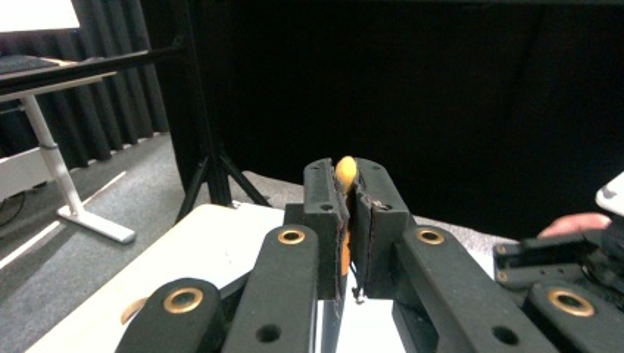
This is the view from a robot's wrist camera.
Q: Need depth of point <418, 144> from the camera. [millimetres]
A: Roughly 1241 millimetres from the viewpoint.
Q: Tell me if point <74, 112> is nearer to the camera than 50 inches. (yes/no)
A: No.
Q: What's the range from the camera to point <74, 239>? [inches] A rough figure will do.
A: Depth: 57 inches.
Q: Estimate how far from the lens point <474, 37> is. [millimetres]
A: The depth is 1000 millimetres.
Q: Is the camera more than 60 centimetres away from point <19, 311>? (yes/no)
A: Yes.
